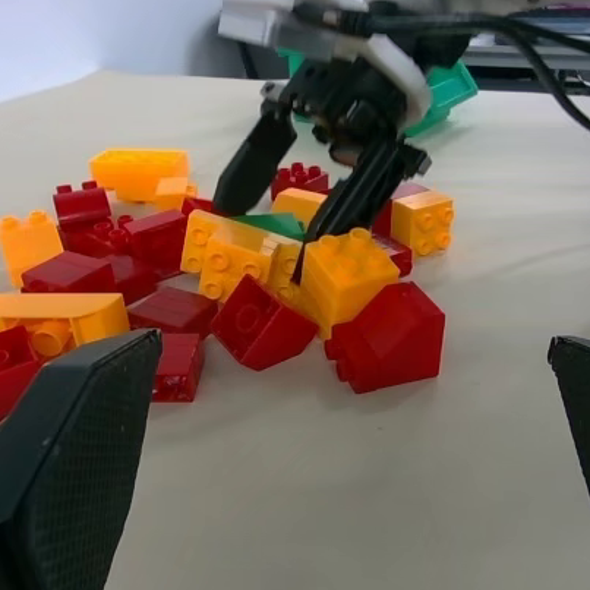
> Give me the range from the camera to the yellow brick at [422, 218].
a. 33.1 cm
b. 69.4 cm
a
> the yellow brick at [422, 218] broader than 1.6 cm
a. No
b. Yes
b
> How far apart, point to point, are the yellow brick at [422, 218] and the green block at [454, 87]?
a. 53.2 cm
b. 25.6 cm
b
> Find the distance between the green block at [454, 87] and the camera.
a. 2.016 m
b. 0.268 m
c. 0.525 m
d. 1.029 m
c
